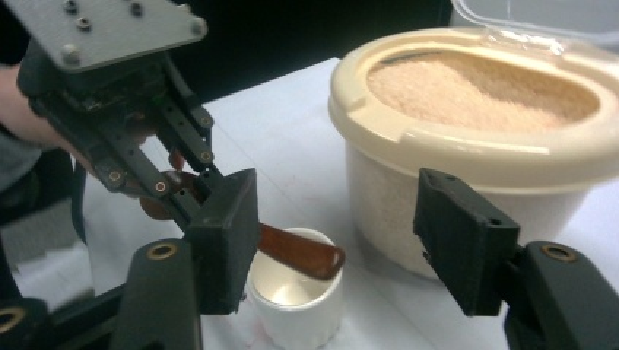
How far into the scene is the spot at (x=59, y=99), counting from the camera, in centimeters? It's 15.7cm away.
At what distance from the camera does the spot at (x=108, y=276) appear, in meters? That's 0.296m.
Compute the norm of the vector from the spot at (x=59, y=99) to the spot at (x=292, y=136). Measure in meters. About 0.312m.
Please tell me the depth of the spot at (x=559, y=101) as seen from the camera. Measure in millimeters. About 217mm from the camera.
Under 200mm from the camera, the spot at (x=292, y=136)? No
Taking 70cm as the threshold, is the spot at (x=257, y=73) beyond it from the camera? Yes
